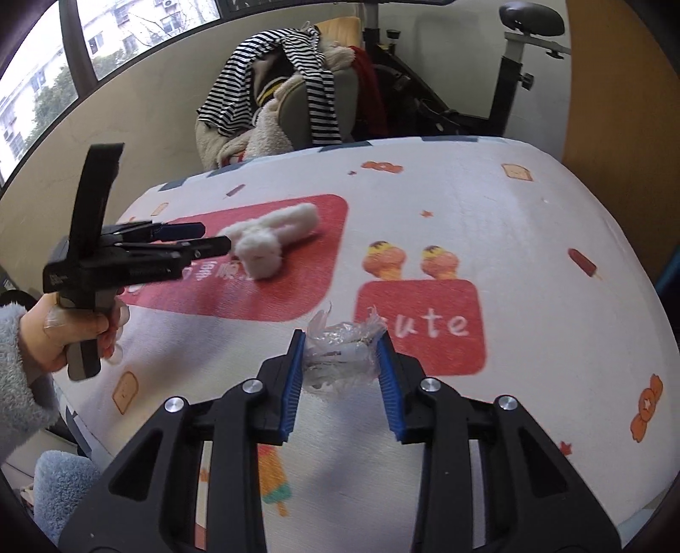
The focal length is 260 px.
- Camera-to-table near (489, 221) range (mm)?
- around 224 millimeters
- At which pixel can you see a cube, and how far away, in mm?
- cube not found
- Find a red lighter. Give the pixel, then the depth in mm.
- no red lighter in this image
